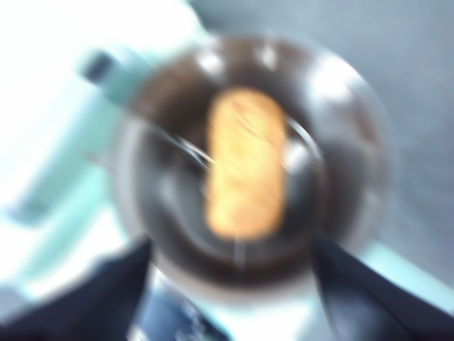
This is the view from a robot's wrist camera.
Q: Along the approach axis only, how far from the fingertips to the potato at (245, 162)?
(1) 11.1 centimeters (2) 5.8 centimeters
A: 2
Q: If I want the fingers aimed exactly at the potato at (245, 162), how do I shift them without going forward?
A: right: 0.6 centimeters; up: 1.3 centimeters
